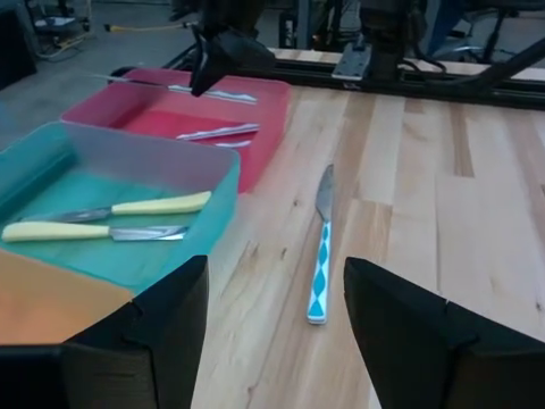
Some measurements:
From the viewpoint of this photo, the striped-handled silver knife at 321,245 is 35.1 cm away.
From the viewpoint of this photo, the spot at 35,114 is 231.5 cm away.
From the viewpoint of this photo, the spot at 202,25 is 39.6 cm away.
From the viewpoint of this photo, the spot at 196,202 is 38.3 cm away.
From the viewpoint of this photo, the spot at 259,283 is 32.6 cm away.
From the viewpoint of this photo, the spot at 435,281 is 33.2 cm away.
